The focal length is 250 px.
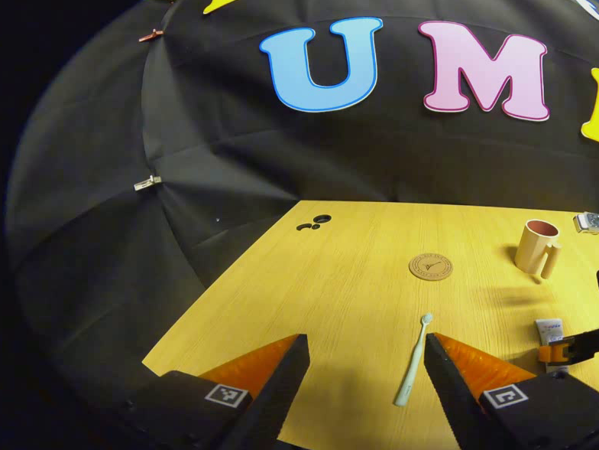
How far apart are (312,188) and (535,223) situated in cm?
63.9

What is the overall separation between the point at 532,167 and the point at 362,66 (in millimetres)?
562

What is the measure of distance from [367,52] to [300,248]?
1.888 feet

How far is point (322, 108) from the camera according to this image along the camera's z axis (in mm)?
572

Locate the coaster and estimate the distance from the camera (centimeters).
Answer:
[430, 266], 42.4 centimeters

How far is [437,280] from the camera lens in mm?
383

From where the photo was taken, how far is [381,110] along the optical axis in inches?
20.80

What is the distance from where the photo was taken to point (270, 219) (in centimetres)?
84.5

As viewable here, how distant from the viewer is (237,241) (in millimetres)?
842

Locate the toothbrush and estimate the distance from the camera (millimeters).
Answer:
(414, 362), 249 millimeters

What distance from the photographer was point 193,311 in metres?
0.443

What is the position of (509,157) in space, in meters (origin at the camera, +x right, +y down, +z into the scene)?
(0.548, -0.221, 0.453)

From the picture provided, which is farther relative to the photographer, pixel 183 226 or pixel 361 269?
pixel 183 226

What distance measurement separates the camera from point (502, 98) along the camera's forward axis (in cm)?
37.1

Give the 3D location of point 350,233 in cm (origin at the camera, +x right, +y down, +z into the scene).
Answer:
(12.8, 2.3, 60.8)

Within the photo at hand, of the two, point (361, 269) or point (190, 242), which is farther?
point (190, 242)

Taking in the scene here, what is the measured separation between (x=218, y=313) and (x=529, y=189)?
87.3 cm

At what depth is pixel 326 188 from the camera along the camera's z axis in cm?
76.5

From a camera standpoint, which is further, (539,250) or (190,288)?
(190,288)
